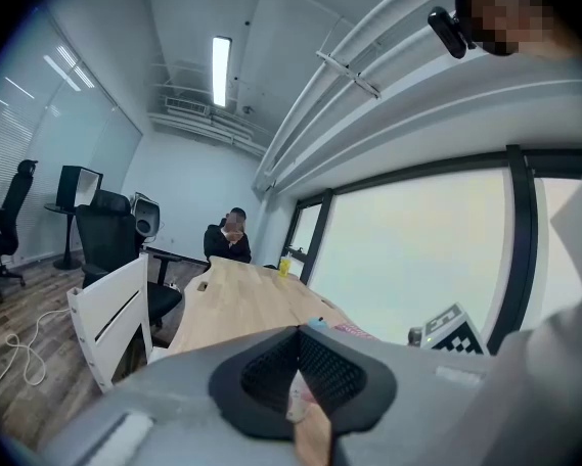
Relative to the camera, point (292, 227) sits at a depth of 258 cm.
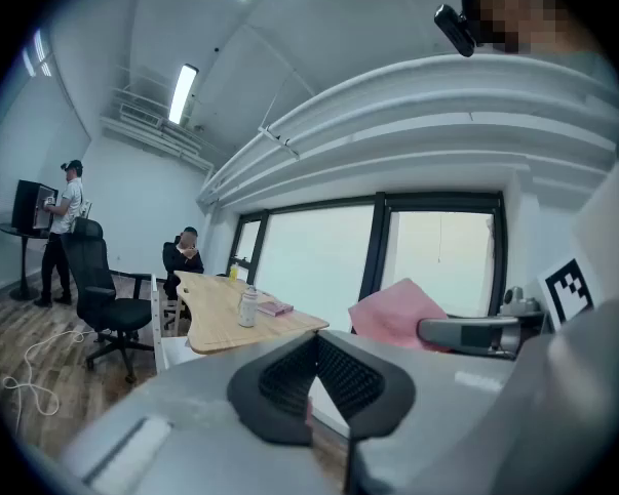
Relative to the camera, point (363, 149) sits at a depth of 102 cm.
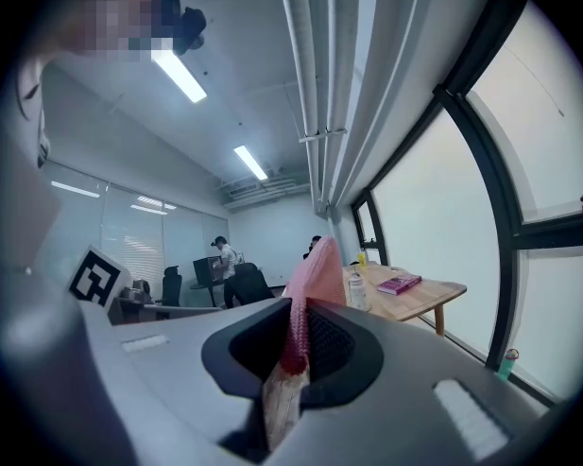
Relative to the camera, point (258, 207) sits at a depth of 439 cm.
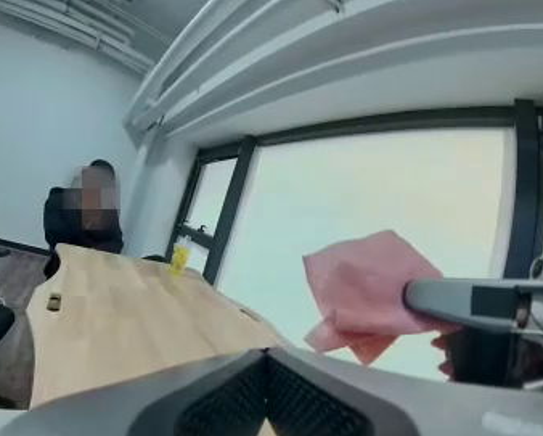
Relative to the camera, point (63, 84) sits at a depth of 221 cm.
